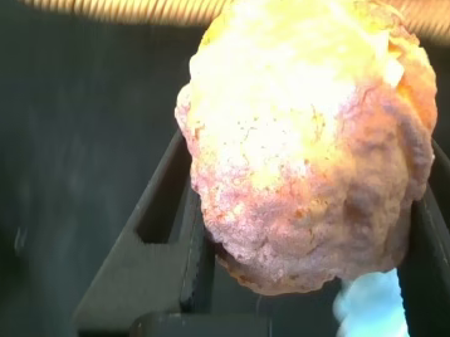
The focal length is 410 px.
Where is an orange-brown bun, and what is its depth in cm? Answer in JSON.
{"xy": [303, 137], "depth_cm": 7.3}
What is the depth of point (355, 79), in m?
0.074
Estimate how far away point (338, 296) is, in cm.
26.2
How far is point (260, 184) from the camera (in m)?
0.073
